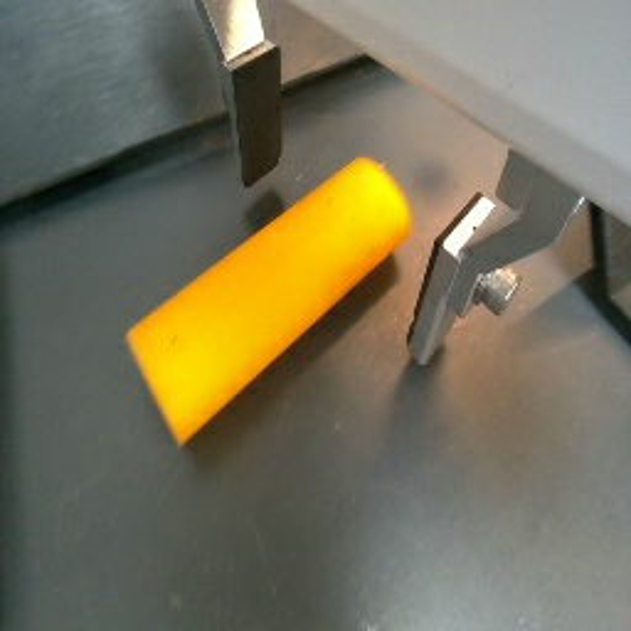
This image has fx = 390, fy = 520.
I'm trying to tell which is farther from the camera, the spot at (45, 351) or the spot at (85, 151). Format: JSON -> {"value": "spot at (85, 151)"}
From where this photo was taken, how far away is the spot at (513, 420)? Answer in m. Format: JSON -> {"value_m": 0.124}
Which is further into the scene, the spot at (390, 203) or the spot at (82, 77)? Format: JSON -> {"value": "spot at (82, 77)"}
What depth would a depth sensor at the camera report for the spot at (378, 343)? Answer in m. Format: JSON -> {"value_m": 0.138}
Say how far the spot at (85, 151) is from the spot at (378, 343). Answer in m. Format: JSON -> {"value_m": 0.143}
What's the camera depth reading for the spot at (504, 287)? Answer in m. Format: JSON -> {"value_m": 0.109}
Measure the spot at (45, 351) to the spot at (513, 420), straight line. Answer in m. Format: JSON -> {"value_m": 0.164}
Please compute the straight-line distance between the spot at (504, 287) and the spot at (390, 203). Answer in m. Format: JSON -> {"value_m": 0.048}
